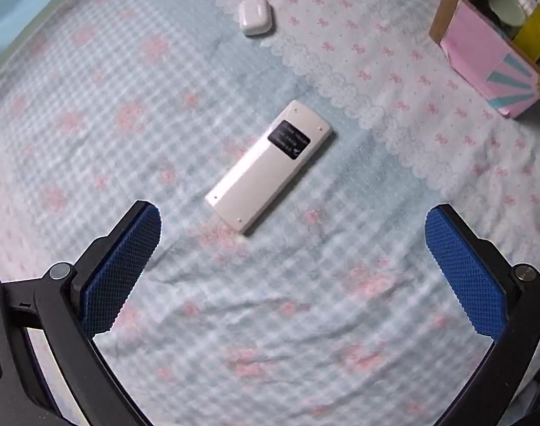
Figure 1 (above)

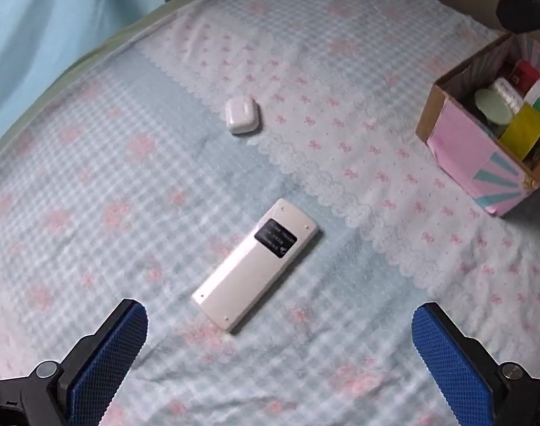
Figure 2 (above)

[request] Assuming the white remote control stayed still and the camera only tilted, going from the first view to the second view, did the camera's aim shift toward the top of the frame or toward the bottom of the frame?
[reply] Toward the top of the frame.
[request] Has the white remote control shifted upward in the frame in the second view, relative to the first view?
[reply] No.
